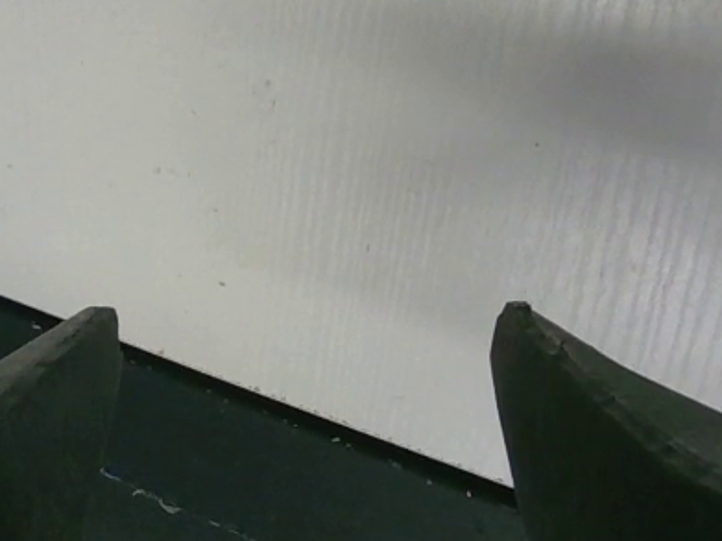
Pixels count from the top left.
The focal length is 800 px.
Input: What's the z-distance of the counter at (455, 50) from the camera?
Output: Close to 23.7 centimeters.
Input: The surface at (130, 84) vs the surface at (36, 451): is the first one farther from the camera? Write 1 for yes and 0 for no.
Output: 1
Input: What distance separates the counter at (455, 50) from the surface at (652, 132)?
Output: Best guess: 6.1 centimeters.
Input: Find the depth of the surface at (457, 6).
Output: I'd say 23.2 centimeters.
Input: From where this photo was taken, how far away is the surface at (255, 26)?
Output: I'd say 26.0 centimeters.
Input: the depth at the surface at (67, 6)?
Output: The depth is 28.7 centimeters.
